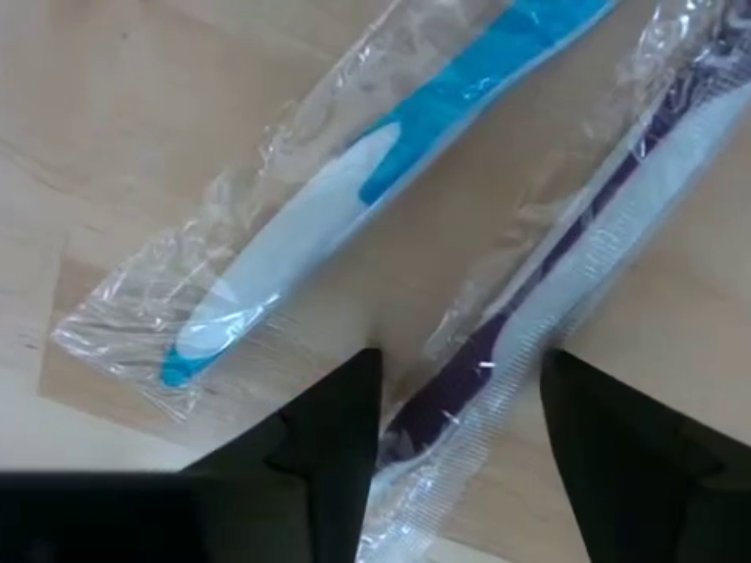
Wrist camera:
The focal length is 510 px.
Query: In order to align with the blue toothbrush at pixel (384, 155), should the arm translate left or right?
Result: Pretty sure it's left.
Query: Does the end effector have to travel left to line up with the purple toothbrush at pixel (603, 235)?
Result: No.
